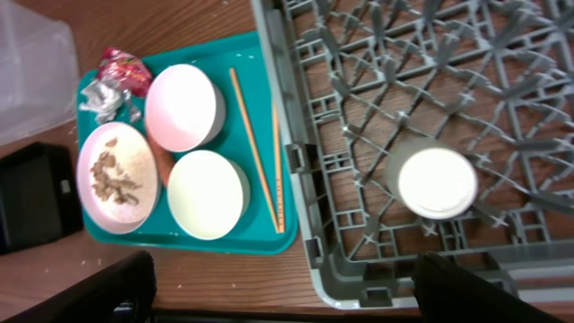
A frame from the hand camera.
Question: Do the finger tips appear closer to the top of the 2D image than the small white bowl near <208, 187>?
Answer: Nope

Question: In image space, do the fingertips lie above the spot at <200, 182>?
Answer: Nope

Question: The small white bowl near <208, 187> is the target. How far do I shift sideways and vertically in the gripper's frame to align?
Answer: Left by 10.8 cm, down by 13.1 cm

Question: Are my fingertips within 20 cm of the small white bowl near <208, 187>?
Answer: Nope

